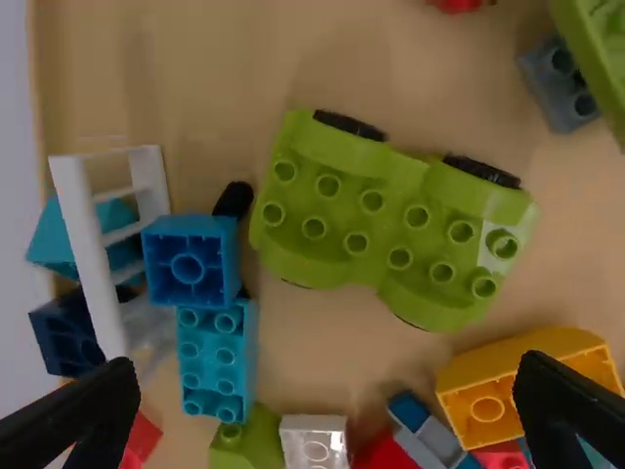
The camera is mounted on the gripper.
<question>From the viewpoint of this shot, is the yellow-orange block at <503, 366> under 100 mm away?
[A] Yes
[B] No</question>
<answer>[B] No</answer>
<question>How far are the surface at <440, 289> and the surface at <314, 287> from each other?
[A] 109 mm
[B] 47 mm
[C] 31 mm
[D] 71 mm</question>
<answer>[B] 47 mm</answer>
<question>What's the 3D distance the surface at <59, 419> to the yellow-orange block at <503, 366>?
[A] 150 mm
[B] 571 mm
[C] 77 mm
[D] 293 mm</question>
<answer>[A] 150 mm</answer>
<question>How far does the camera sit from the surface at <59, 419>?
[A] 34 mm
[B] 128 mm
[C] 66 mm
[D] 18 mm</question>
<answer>[C] 66 mm</answer>
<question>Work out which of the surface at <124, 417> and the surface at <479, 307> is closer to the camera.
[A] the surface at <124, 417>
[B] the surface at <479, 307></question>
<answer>[A] the surface at <124, 417></answer>
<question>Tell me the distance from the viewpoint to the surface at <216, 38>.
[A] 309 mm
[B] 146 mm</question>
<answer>[B] 146 mm</answer>
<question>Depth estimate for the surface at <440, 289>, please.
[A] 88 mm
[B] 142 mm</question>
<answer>[B] 142 mm</answer>
